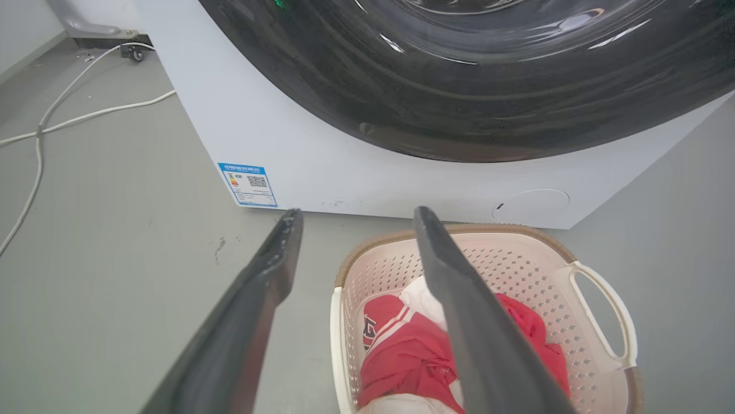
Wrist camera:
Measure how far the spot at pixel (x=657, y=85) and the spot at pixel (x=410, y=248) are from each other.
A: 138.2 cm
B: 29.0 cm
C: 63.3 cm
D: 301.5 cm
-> B
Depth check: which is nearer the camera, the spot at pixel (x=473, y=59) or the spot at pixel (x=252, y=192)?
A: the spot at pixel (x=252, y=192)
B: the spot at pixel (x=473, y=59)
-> B
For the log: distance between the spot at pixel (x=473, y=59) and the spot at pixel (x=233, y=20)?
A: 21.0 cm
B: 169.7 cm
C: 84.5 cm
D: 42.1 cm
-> A
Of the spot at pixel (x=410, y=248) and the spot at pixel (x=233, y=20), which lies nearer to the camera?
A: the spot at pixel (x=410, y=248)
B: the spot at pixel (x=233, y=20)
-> B
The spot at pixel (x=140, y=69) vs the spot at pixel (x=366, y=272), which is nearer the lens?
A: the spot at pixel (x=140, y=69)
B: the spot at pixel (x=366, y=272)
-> B
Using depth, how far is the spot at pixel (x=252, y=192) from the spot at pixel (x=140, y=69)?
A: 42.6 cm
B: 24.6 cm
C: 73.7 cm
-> C
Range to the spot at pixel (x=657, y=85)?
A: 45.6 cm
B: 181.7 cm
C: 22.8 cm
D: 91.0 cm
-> C
